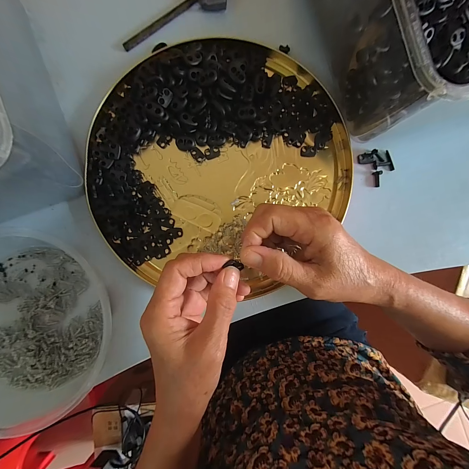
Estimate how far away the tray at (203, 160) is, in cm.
26.0
